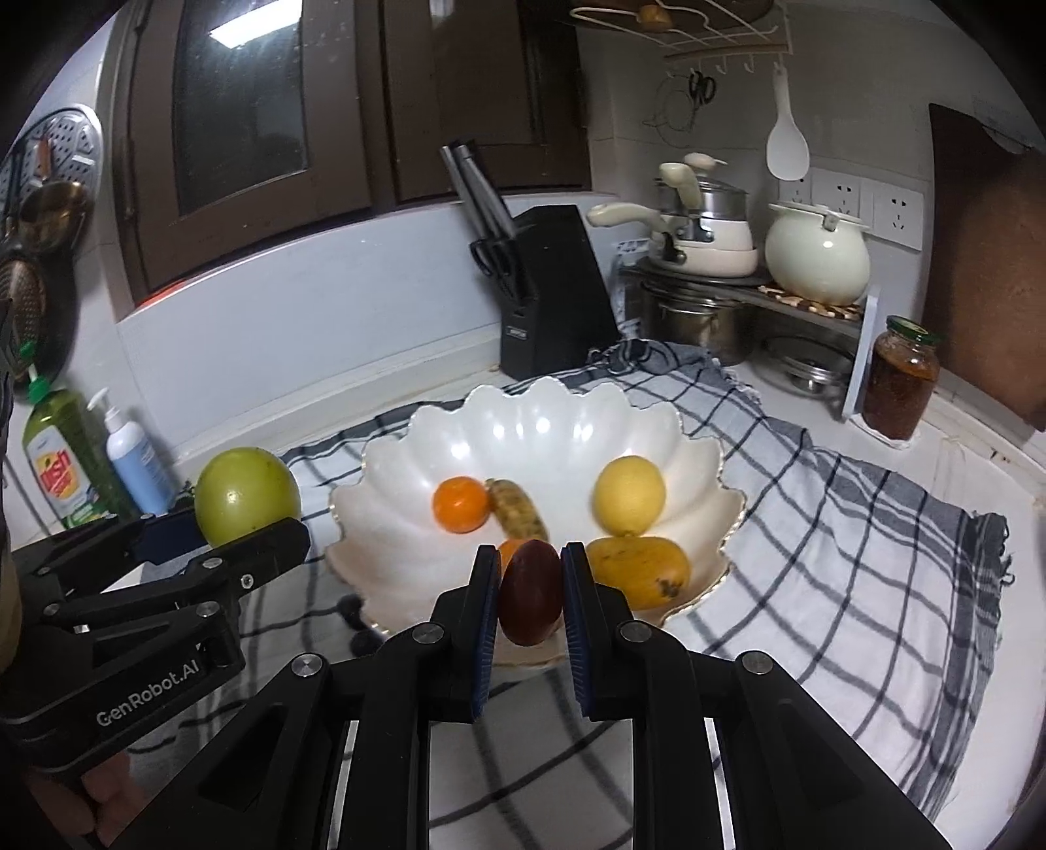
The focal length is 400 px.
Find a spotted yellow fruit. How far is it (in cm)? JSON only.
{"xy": [518, 509], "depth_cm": 29.4}
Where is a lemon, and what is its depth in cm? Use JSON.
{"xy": [629, 495], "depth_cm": 27.0}
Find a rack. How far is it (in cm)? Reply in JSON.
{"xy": [739, 288], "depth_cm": 46.5}
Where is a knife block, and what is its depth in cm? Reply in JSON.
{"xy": [556, 288], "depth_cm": 47.2}
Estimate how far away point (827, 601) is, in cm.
22.3
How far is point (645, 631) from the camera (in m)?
0.074
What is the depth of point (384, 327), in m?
0.496
